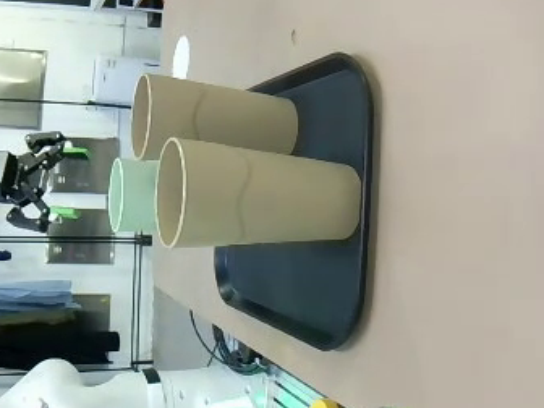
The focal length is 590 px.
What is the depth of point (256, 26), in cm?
68.5
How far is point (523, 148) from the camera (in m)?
0.310
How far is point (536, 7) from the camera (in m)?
0.289
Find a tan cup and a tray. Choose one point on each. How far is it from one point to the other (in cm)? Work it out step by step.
Tan cup: pixel (172, 106), depth ≈ 55.1 cm
Tray: pixel (305, 289), depth ≈ 56.8 cm
Gap in the image plane ≈ 21.7 cm
Depth gap = 56.8 - 55.1 = 1.7 cm
Total distance = √(gap in the image plane² + depth gap²) = √(21.7² + 1.7²) = 21.8 cm
